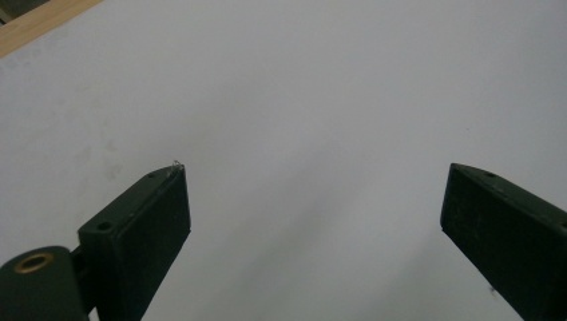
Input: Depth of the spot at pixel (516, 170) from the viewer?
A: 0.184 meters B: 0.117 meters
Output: A: 0.184 meters
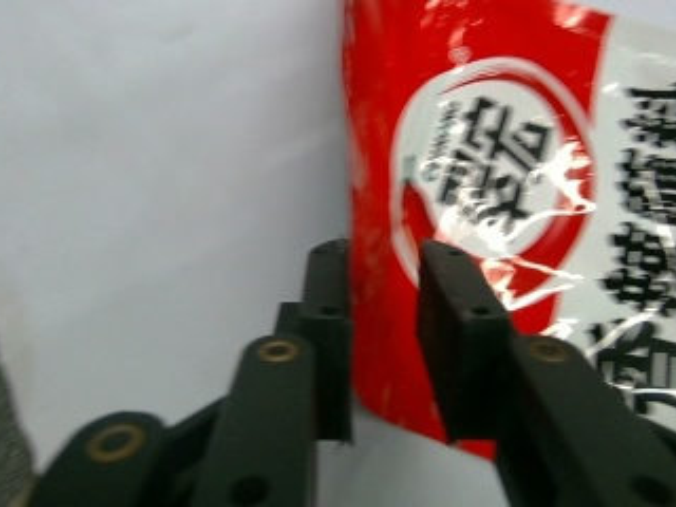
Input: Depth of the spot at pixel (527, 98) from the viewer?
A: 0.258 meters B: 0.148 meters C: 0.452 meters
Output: B: 0.148 meters
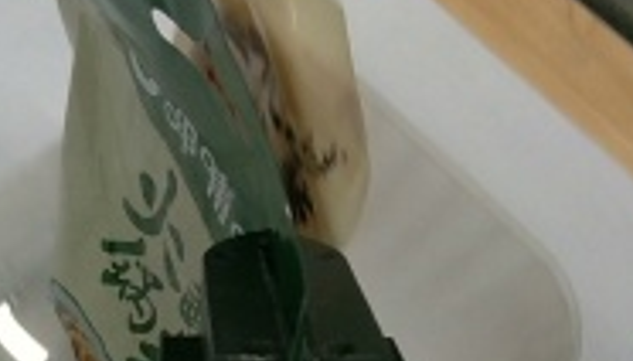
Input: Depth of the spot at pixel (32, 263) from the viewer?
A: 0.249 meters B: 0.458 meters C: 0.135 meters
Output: A: 0.249 meters
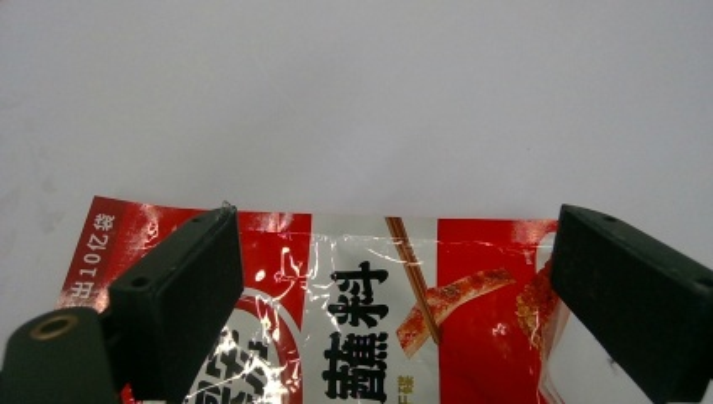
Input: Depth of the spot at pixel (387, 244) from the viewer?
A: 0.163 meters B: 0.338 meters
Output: A: 0.163 meters
